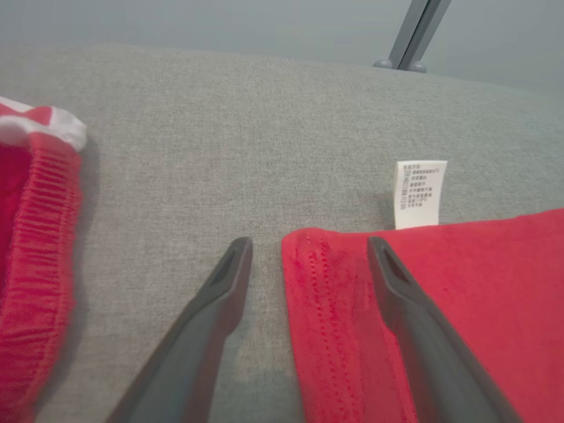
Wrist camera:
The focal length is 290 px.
Say which is more distant from the camera: the surface at column 216, row 162 or the red hem located at column 321, row 281. -> The surface at column 216, row 162
Could you work out the distance between the surface at column 539, row 102 and the surface at column 216, row 162? -> 12.9 in
Tell me how far into the scene the surface at column 420, row 67 sits, measured from the camera. -> 20.8 in
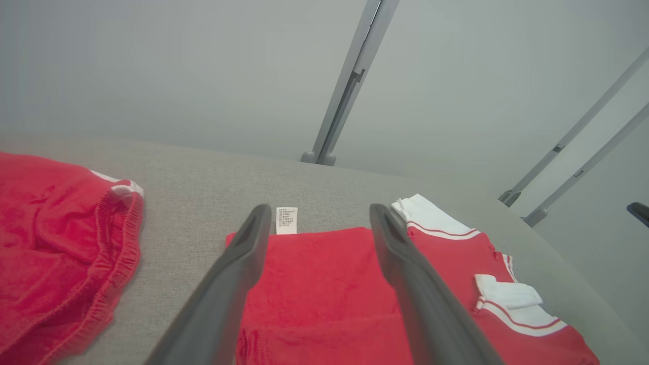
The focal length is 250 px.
Say which is more distant from the camera: the surface at column 512, row 122 or the surface at column 509, row 61. -> The surface at column 512, row 122
Could you work out the distance between the table located at column 203, row 187 and the shirt located at column 325, row 284? -> 7.5 in
Tell me how far into the scene the shirt located at column 325, row 284 sits, measured from the camera. -> 10.2 in
